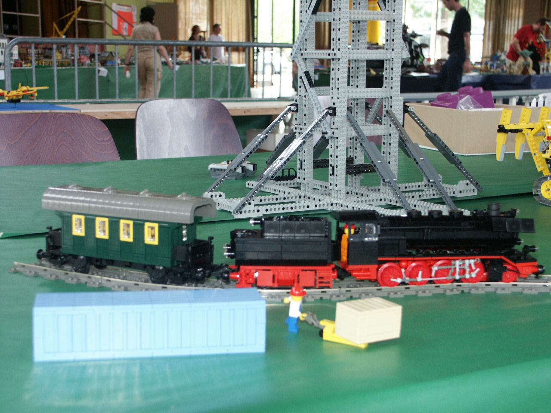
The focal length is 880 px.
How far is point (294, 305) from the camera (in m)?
0.783
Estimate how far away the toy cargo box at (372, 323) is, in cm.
77.8
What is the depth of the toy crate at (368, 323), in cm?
77.8
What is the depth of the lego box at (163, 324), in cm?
75.2
